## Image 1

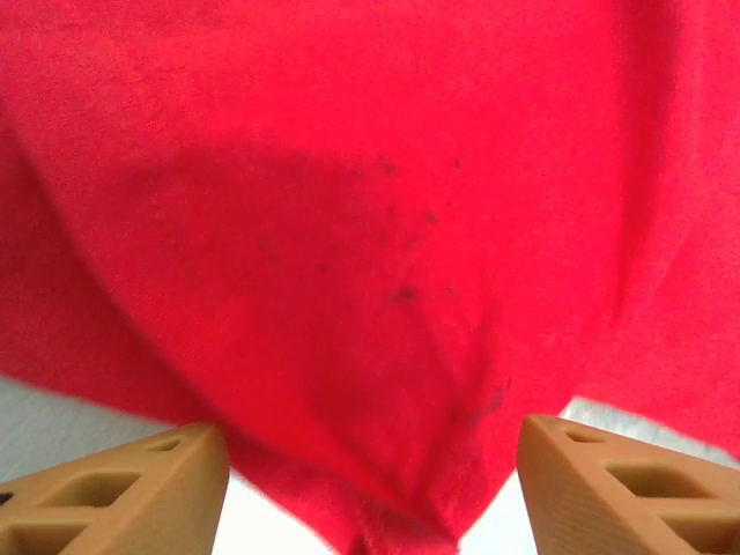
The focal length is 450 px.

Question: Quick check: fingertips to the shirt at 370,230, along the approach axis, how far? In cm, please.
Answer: 4.3 cm

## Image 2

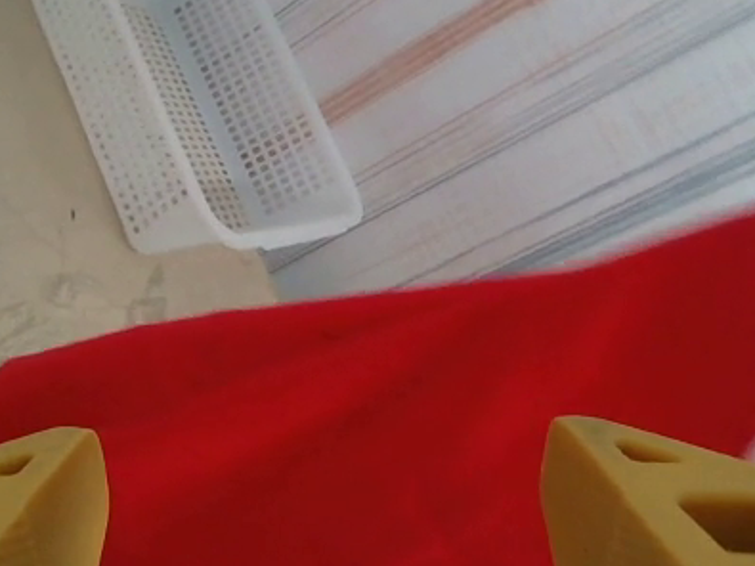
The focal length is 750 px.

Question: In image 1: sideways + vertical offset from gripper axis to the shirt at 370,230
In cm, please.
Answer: right: 0.0 cm / up: 3.0 cm

